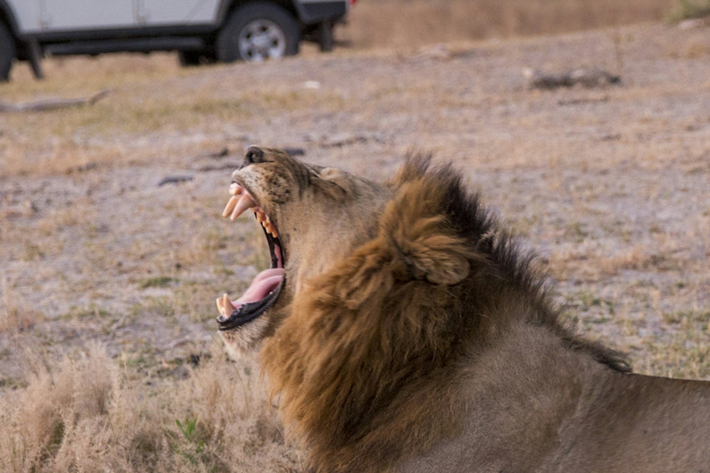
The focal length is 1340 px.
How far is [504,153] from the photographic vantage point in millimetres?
10139

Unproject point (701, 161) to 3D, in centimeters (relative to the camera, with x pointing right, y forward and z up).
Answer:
(249, 946, 54)

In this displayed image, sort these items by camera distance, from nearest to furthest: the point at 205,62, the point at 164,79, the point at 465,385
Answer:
1. the point at 465,385
2. the point at 164,79
3. the point at 205,62

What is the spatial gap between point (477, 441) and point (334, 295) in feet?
1.65

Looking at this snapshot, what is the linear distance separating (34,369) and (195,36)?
14.1m

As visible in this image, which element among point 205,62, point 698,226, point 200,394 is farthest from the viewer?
point 205,62

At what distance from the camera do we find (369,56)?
1823 cm

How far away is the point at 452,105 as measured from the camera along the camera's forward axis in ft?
43.3

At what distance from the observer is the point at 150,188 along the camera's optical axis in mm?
9621

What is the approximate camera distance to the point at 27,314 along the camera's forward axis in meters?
6.46

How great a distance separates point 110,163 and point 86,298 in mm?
4094

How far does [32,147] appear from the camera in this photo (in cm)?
1186

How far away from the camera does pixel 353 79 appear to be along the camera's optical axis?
15692mm

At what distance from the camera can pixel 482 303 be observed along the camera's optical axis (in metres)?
3.38

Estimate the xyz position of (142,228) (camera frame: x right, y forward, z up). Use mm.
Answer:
(-1308, 8399, 53)

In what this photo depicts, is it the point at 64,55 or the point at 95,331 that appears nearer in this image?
the point at 95,331

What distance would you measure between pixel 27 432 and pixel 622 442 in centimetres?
216

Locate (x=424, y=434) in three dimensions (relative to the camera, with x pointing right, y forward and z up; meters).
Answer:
(0.17, 3.23, -0.48)

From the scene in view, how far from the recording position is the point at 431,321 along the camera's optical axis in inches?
129

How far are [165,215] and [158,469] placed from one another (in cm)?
442

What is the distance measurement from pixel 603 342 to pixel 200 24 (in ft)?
47.2

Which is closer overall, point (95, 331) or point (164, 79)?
point (95, 331)
